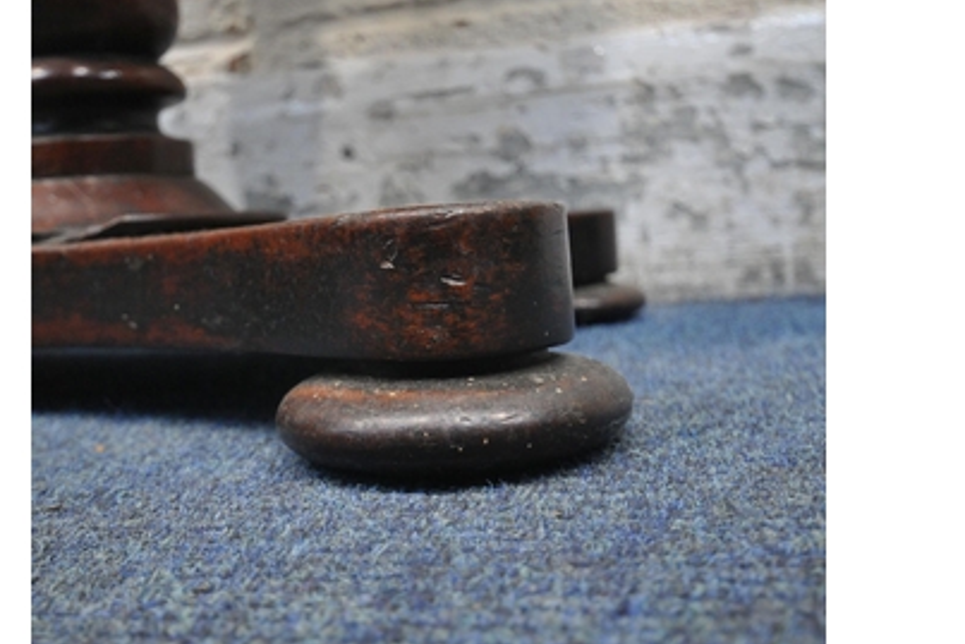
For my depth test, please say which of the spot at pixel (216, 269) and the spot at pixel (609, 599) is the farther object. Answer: The spot at pixel (216, 269).
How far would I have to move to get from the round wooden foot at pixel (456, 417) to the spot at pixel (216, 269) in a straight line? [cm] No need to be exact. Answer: About 11 cm.
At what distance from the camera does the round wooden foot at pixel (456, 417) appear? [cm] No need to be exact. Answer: About 38 cm.
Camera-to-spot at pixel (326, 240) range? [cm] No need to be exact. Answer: About 41 cm.
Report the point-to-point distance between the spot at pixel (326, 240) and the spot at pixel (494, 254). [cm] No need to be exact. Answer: About 5 cm.
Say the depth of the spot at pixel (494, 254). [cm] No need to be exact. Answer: About 39 cm.
